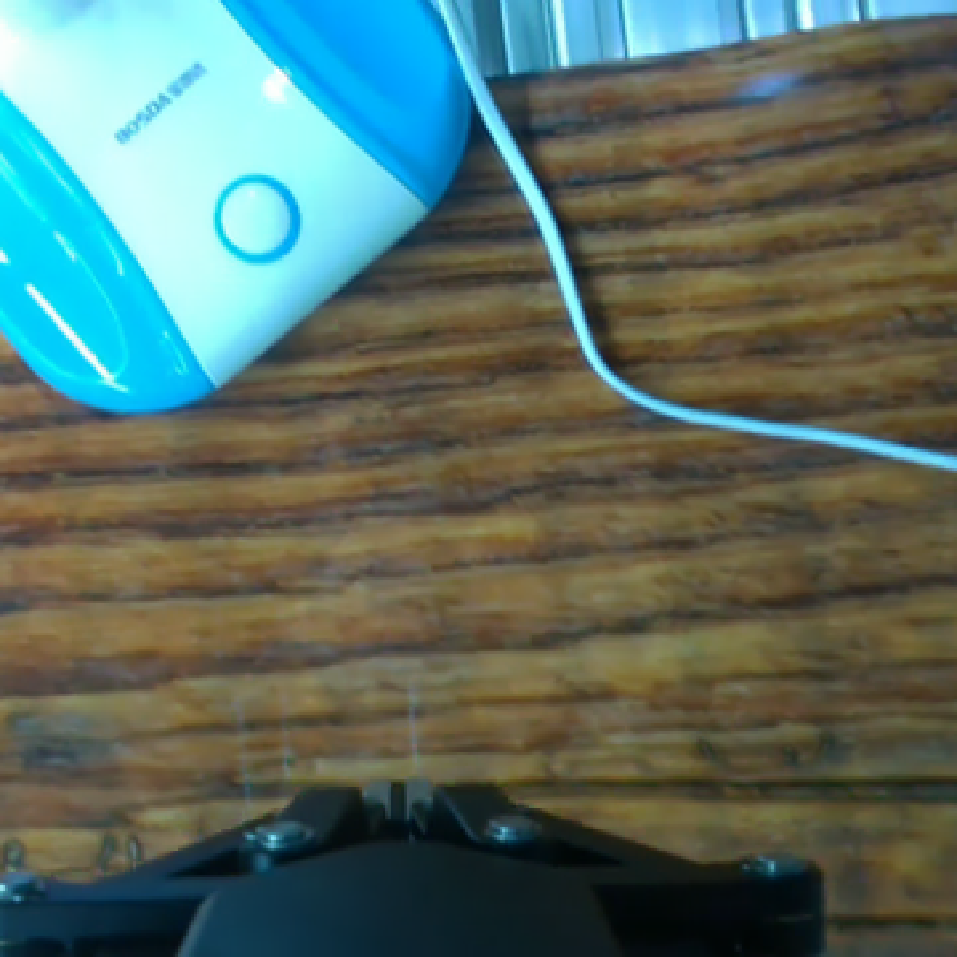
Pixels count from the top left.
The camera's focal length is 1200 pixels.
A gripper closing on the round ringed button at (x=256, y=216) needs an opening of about 2.7 cm.
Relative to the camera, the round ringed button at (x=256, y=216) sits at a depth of 36.8 cm.
